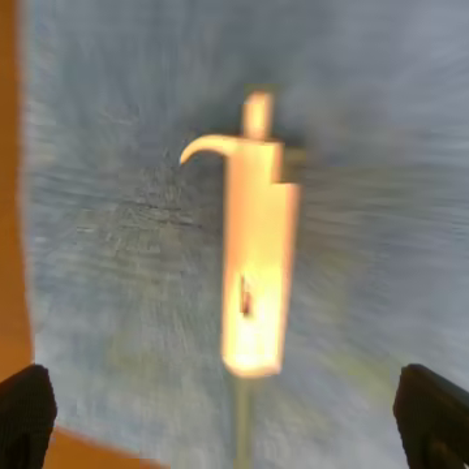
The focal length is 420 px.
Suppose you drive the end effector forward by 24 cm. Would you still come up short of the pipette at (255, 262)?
No.
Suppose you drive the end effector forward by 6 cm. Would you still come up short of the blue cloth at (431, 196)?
Yes.
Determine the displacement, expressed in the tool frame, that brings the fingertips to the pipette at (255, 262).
In the end effector's own frame, reaching the pipette at (255, 262) takes a move of 1.3 cm to the right, 3.3 cm down and 11.6 cm forward.
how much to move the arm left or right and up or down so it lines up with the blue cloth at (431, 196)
The offset is 9.6 cm to the right and 0.2 cm up.
